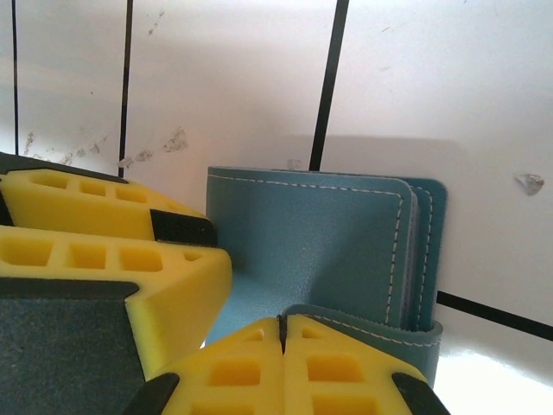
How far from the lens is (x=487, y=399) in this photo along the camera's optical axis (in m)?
0.099

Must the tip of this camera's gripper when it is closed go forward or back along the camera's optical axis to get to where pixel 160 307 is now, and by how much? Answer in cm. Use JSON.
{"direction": "back", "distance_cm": 1.8}

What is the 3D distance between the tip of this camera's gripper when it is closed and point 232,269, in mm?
34

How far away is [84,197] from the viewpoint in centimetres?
10.1

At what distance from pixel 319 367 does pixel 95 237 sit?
6.1cm

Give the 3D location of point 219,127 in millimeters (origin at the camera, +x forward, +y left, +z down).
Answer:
(134, 22, -33)

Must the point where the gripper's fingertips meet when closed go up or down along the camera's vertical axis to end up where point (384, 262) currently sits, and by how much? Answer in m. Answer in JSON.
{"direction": "up", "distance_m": 0.021}

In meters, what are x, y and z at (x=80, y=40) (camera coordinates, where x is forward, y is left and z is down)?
(0.169, 0.098, -0.085)

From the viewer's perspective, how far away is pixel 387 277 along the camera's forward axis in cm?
9.0

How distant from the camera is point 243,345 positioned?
0.244 feet

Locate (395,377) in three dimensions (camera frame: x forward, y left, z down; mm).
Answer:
(61, -21, 30)

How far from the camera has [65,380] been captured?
0.227ft

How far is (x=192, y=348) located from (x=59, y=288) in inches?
1.54

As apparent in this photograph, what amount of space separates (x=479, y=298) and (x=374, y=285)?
3.3 cm

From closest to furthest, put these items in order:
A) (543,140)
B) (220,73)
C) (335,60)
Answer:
1. (543,140)
2. (335,60)
3. (220,73)

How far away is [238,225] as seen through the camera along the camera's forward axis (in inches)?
4.51

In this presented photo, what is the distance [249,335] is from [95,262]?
41 millimetres

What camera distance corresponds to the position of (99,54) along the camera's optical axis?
163mm

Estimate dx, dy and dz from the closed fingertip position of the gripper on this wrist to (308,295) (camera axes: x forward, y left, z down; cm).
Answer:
(0.9, -0.7, -0.9)

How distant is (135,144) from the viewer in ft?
0.521

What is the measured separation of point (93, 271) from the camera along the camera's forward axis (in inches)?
2.86

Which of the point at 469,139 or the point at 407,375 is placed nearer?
the point at 407,375

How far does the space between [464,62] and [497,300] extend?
0.066 metres

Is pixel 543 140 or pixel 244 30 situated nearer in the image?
pixel 543 140

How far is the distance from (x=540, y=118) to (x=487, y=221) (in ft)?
0.095

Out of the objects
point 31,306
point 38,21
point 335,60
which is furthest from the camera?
point 38,21

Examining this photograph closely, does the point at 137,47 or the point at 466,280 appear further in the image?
the point at 137,47
